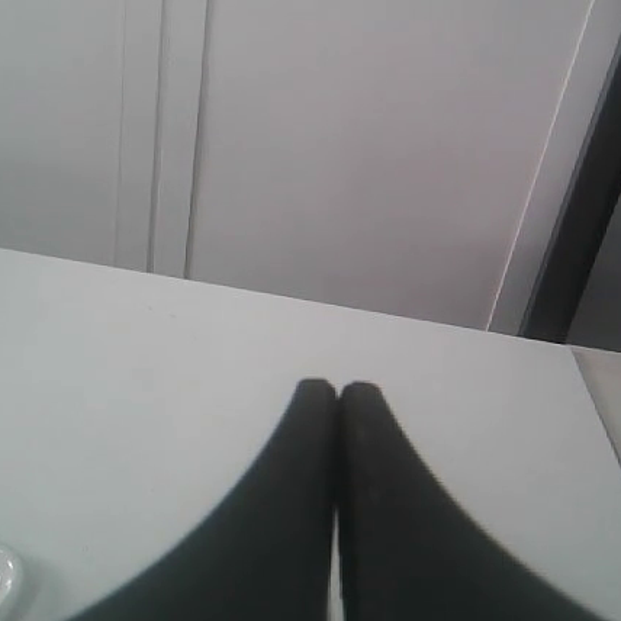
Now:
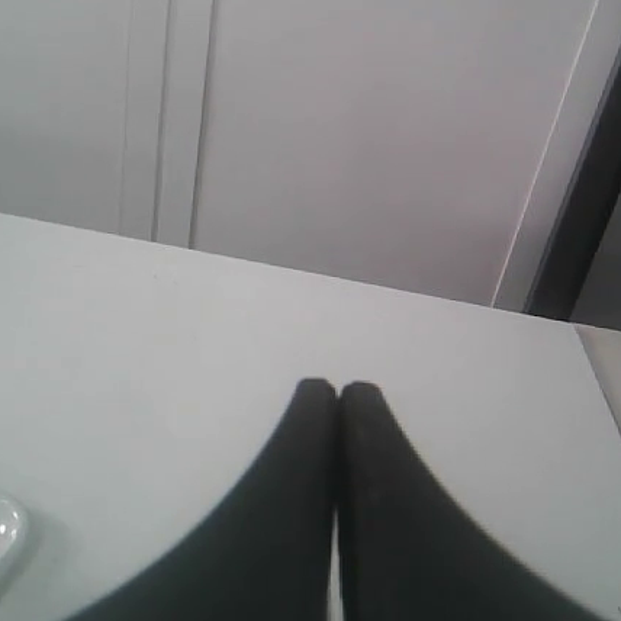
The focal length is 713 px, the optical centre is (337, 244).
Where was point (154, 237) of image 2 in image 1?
[150, 265]
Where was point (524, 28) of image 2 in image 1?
[512, 50]
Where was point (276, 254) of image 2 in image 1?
[271, 278]
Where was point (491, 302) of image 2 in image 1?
[486, 324]
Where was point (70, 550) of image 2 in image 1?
[65, 598]
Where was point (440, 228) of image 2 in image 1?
[434, 249]
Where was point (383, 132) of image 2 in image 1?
[375, 155]
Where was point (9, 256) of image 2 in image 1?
[2, 293]
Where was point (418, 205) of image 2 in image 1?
[412, 226]
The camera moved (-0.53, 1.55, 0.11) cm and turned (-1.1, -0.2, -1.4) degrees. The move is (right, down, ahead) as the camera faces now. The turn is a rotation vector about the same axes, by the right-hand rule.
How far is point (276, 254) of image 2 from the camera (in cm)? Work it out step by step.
In image 1: (271, 278)
Lens distortion: small
Corrected for the turn = (271, 278) rotated by (1.1, 0.2, 1.4) degrees = (273, 263)
Shift in y = 263 - 254 = 9 px, too small to triangulate
Depth ≈ 117.9 cm
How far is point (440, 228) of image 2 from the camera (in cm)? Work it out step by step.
In image 1: (434, 249)
Lens distortion: small
Corrected for the turn = (434, 249) rotated by (1.1, 0.2, 1.4) degrees = (437, 238)
Shift in y = 238 - 228 = 10 px
Pixels from centre = 238 - 244 = -6 px
Depth = (focal length · move down - pixels from centre · move ahead) / shift = (713 · 1.55 - (-6) · 0.11) / 10 = (1105.15 - (-0.66)) / 10 = 1105.81 / 10 = 110.6 cm
